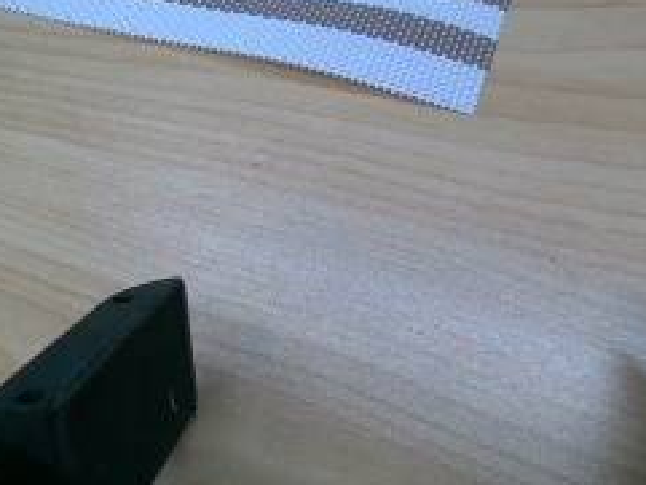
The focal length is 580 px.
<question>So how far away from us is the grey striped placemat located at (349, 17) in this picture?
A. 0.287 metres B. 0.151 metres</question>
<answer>B. 0.151 metres</answer>
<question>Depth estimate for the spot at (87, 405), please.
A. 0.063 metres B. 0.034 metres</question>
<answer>A. 0.063 metres</answer>
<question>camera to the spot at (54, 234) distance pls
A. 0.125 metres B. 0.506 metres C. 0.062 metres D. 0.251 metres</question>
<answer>A. 0.125 metres</answer>
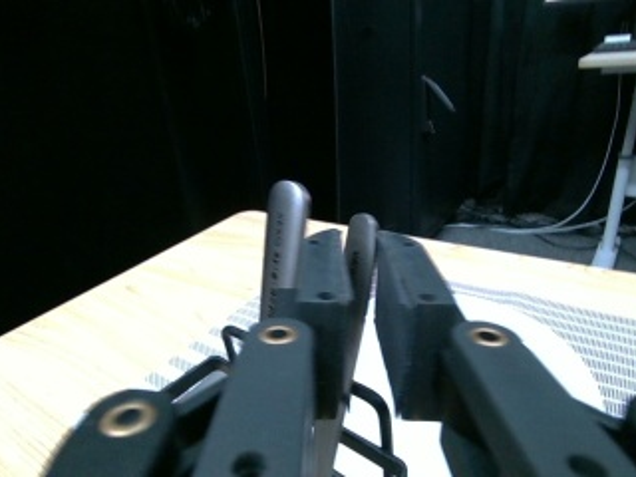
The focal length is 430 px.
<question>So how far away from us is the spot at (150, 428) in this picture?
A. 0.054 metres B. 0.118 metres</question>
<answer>A. 0.054 metres</answer>
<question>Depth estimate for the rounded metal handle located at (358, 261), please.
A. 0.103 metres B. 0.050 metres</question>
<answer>A. 0.103 metres</answer>
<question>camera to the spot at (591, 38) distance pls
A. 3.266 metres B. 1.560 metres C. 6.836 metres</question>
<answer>B. 1.560 metres</answer>
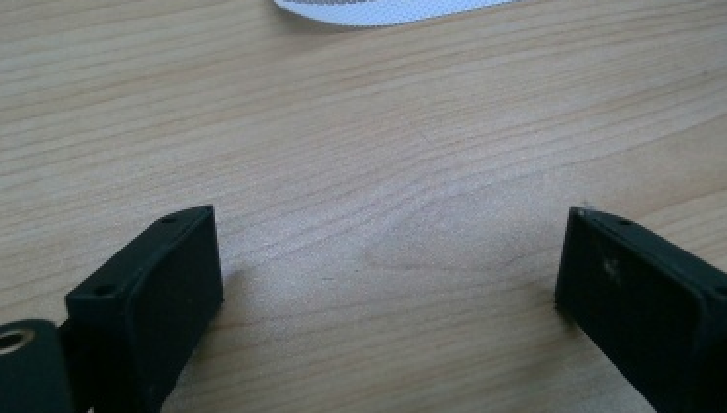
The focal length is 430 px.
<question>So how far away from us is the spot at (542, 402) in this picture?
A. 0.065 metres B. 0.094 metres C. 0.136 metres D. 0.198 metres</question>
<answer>B. 0.094 metres</answer>
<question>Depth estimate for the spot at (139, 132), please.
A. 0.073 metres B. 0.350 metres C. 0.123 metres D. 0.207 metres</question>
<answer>C. 0.123 metres</answer>
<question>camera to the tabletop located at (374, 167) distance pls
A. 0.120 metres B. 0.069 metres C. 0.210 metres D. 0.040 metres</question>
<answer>A. 0.120 metres</answer>
